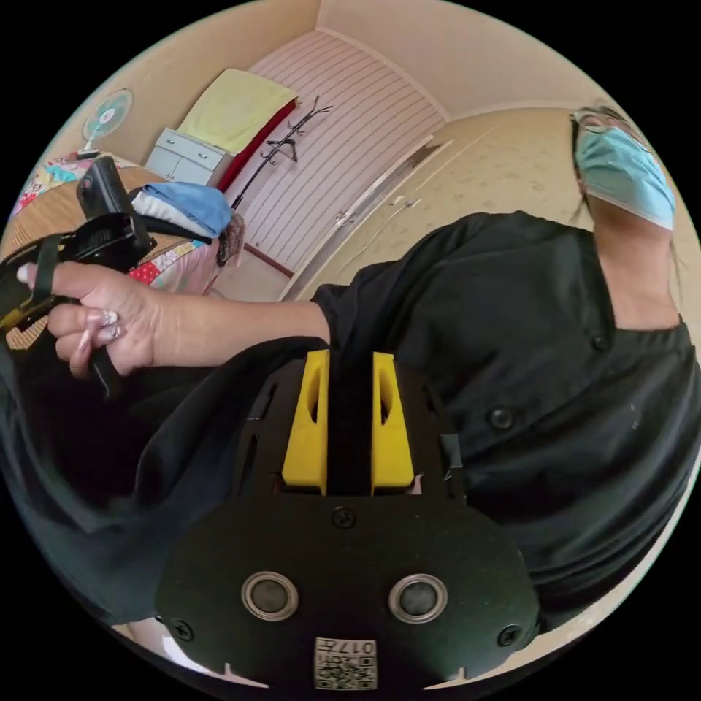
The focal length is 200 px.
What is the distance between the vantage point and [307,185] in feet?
5.669

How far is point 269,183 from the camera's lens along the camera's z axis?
161.0 cm

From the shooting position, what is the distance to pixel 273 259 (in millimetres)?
2290

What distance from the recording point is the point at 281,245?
2.182m

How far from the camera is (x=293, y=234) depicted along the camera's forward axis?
82.96 inches

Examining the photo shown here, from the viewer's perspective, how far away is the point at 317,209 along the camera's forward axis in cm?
194.0

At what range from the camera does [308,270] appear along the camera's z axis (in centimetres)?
170.6

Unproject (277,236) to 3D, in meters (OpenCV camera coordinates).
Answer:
(-0.913, -1.442, 2.095)

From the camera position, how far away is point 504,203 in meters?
0.467

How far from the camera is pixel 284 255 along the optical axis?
2281mm
